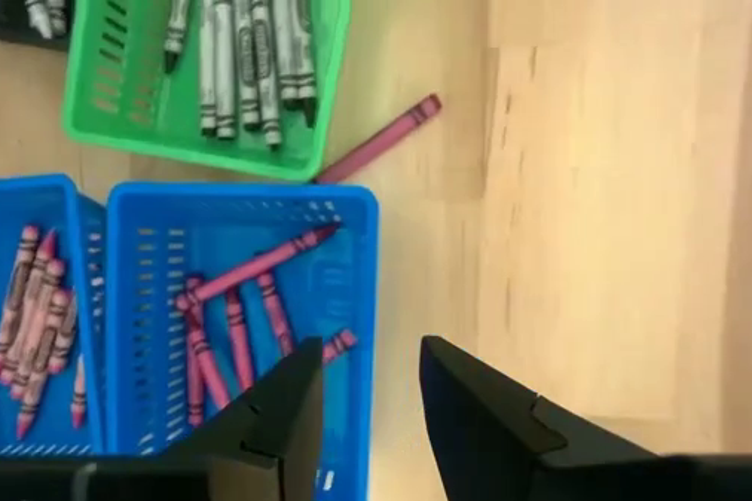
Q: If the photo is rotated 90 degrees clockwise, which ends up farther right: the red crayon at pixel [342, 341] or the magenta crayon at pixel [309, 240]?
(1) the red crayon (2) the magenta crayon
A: 2
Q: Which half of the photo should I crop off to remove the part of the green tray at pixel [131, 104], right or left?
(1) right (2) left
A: 2
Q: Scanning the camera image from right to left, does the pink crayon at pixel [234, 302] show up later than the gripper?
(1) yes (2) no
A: 1
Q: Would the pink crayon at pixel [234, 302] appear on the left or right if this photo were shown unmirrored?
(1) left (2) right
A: 1
